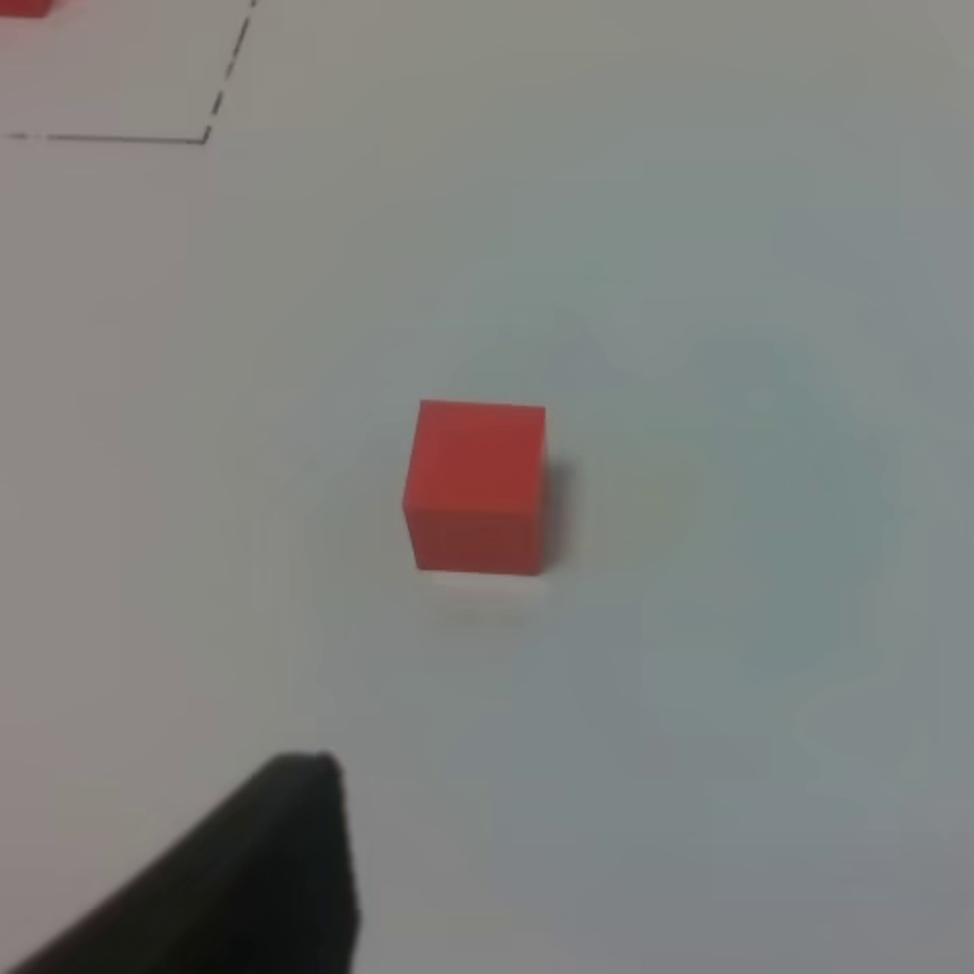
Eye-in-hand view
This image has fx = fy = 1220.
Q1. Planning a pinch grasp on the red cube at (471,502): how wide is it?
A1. ~4.2 centimetres

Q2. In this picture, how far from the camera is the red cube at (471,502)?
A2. ~37.3 centimetres

